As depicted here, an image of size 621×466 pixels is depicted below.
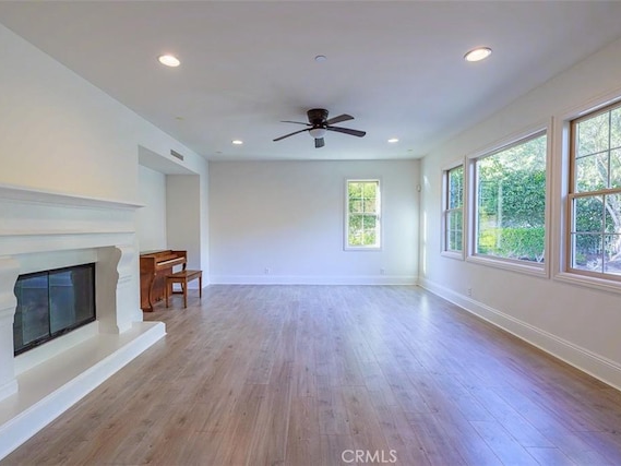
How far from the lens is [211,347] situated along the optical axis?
3.26 m

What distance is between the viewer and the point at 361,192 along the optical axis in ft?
22.3

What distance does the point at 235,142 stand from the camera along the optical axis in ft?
17.1

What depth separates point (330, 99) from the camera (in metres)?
3.42

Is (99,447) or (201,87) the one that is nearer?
(99,447)

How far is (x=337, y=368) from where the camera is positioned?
2.77m

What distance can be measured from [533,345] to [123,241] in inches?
176

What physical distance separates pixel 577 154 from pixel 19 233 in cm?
456

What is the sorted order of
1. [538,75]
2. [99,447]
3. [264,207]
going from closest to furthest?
[99,447], [538,75], [264,207]

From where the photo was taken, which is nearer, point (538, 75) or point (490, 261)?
point (538, 75)

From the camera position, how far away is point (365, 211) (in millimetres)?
6815

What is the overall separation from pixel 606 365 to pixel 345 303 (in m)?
3.18

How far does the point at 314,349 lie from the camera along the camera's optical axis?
320cm

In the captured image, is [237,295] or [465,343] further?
[237,295]

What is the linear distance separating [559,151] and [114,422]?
4251 mm

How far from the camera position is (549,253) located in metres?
3.07

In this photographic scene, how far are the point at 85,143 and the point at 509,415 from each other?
4164 millimetres

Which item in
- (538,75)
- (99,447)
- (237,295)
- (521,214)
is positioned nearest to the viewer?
(99,447)

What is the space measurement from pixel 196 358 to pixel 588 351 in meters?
3.46

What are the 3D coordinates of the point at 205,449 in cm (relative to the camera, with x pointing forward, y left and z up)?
(176, 59, -122)

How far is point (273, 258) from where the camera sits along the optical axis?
6.84 m

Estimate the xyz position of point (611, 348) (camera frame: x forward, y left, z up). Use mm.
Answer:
(2449, -2357, -905)

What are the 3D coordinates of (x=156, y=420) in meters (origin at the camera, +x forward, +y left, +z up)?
(2.02, 0.99, -1.21)
